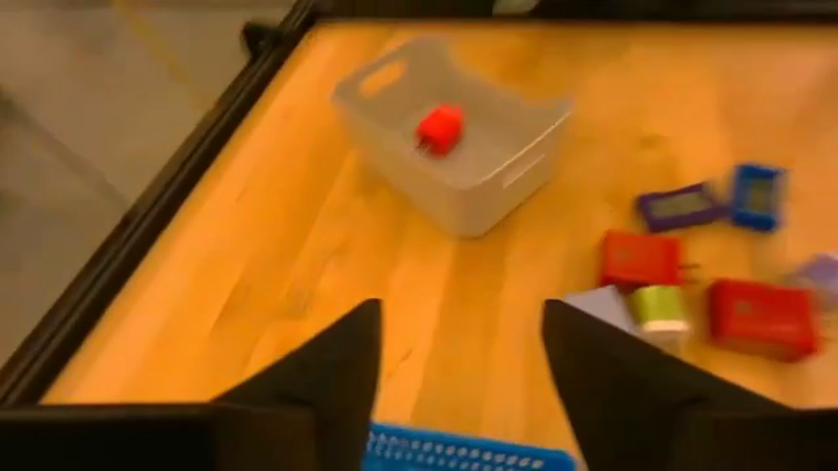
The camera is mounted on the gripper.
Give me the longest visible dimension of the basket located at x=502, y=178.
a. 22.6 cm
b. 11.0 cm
a

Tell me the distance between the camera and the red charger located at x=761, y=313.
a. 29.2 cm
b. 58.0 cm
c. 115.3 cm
a

